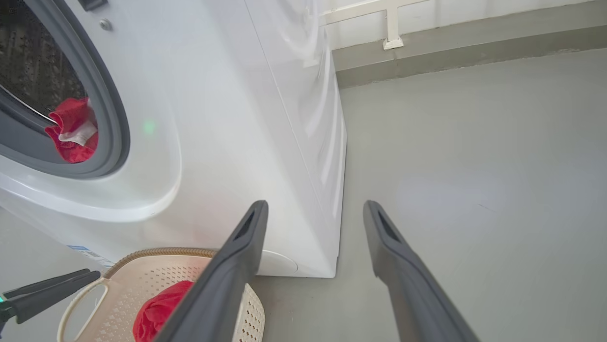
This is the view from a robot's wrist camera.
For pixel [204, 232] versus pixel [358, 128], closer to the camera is pixel [204, 232].
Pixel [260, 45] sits 8.2 inches from the camera.
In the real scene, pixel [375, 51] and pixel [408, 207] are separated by 29.2 inches, point to point.
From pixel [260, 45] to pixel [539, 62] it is 38.6 inches.
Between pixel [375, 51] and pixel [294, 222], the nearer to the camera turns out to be pixel [294, 222].
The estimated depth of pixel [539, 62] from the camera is 29.2 inches.
